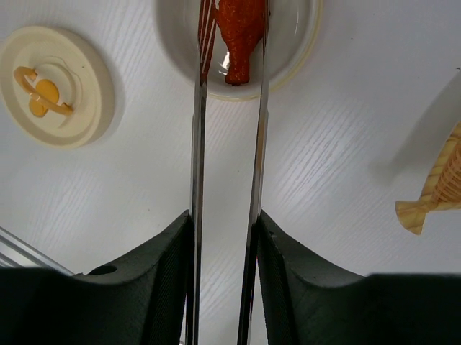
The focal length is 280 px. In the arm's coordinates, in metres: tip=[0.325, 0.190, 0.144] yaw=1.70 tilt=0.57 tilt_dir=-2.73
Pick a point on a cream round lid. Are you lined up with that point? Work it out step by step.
Cream round lid: pixel (56, 89)
Spot straight below the gripper: (248, 153)
Gap right in the picture ≈ -0.182 m
Gap up in the picture ≈ 0.056 m
Picture right, in the arm's axes = (cos(yaw), sin(yaw)) = (cos(1.70), sin(1.70)) = (-0.129, 0.992)
Picture up, in the arm's axes = (-sin(yaw), cos(yaw)) = (-0.992, -0.129)
Move = gap right × picture right + gap up × picture up = -0.182 × (-0.129, 0.992) + 0.056 × (-0.992, -0.129) = (-0.032, -0.188) m
Target = tip + move = (0.325, 0.190) + (-0.032, -0.188) = (0.293, 0.002) m
Distance to move = √((-0.032)² + (-0.188)²) = 0.191 m
Lined up (within 0.02 m)? 0.191 ≥ 0.02, so no
